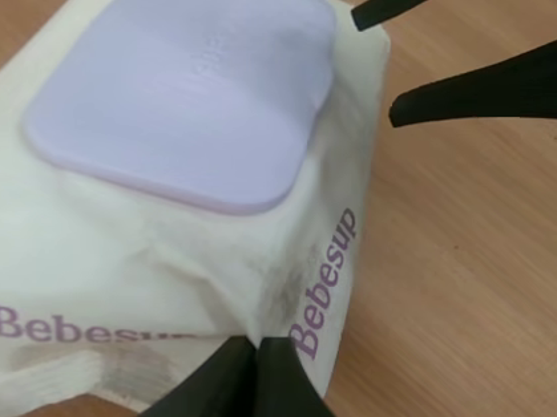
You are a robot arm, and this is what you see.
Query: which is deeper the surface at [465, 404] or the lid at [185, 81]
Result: the surface at [465, 404]
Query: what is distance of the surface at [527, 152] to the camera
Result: 30.8 cm
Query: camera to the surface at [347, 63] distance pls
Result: 19.0 cm
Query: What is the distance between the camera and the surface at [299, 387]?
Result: 9.4 cm
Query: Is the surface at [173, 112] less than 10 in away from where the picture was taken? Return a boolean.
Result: true
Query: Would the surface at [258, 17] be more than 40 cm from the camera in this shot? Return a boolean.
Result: false
